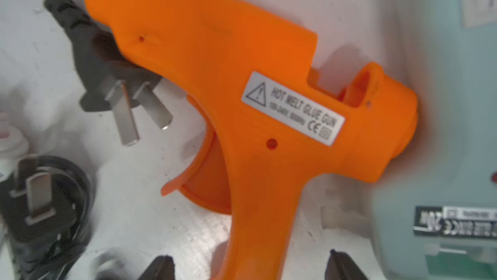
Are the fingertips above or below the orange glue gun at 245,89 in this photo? below
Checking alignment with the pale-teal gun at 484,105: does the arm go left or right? right
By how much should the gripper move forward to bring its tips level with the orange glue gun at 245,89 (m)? 0.007
